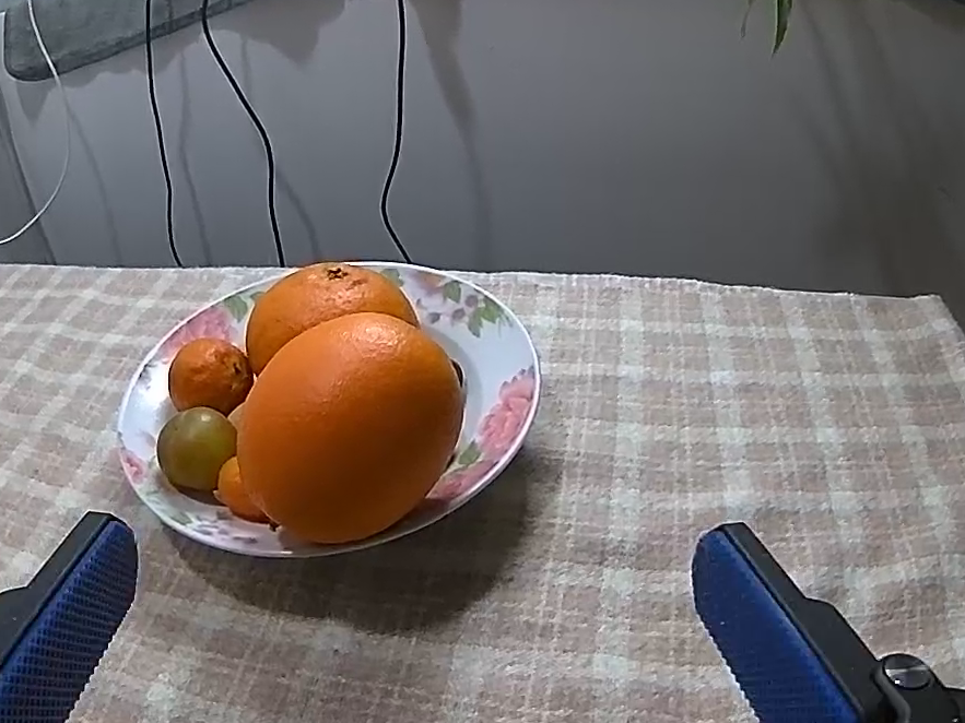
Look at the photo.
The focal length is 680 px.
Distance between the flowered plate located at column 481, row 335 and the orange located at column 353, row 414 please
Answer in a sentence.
I'd say 0.126 m.
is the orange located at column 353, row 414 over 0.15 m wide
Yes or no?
No
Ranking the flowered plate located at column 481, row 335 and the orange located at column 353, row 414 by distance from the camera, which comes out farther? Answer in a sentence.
The flowered plate lies farther out.
